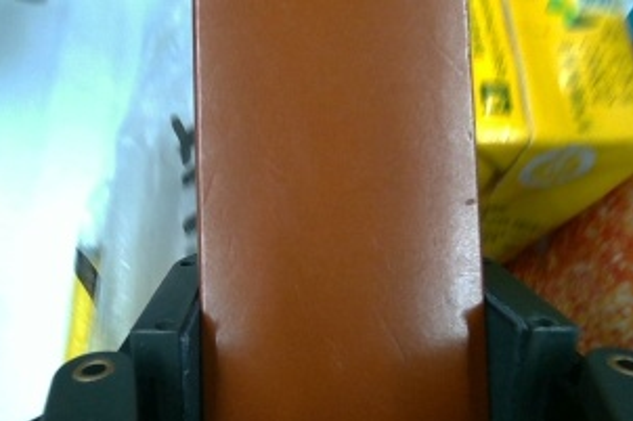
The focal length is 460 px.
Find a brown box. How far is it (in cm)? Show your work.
Location: (334, 210)
Opposite edges: (202, 255), (478, 246)
Size in the image = sqrt((478 - 202)^2 + (255 - 246)^2) = 276 px
Physical size: about 4.6 cm
Depth = focal length * physical size / size in the image = 460 * 4.6 / 276 = 7.7 cm
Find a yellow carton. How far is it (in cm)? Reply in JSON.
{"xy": [548, 126], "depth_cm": 8.9}
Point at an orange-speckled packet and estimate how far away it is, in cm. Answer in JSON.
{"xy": [625, 260], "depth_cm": 10.9}
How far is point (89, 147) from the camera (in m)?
0.207
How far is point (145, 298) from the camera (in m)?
0.138
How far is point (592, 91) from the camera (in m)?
0.092
